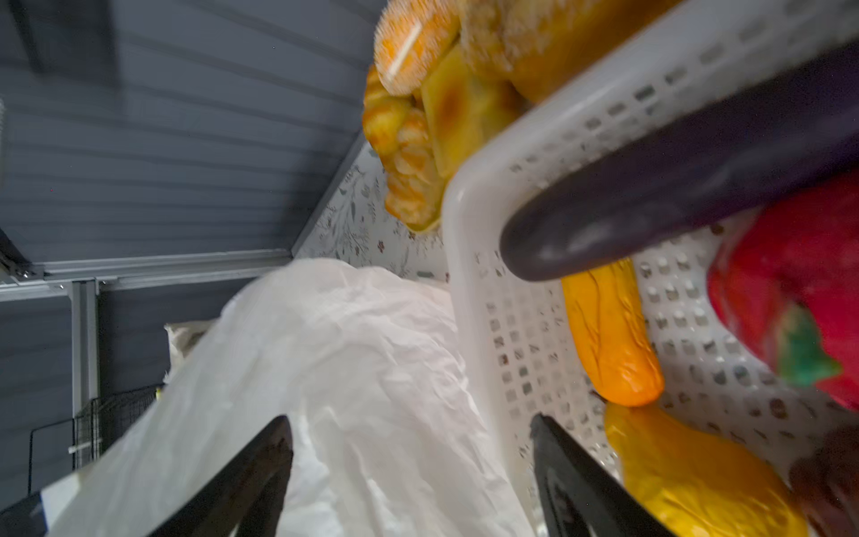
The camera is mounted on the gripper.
> Would it be wrong to say the gripper is to the right of the eggplant at x=674, y=195 in the wrist camera image?
Options: no | yes
yes
> If the gripper's lateral error is its position minus the eggplant at x=674, y=195's, with rightward positive in the camera view, is that error negative or positive?
Options: positive | negative
negative
